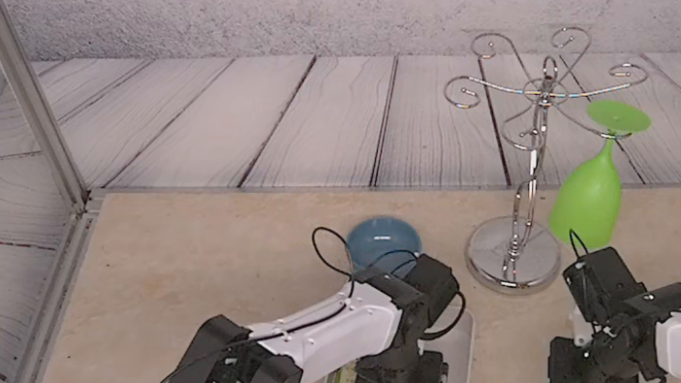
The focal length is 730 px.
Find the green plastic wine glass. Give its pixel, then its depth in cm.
(586, 197), 89.6 cm
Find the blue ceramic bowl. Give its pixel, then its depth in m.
(374, 245), 1.127 m
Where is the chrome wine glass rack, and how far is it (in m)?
(519, 254), 1.126 m
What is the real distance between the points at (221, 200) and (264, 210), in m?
0.08
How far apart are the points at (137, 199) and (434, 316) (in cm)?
64.8
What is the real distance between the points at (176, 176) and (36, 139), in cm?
22.5
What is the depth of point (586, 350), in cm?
79.8
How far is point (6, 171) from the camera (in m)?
1.06
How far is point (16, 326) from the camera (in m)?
1.10
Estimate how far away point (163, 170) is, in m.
1.24
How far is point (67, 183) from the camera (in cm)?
123.2
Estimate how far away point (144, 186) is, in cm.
127.7
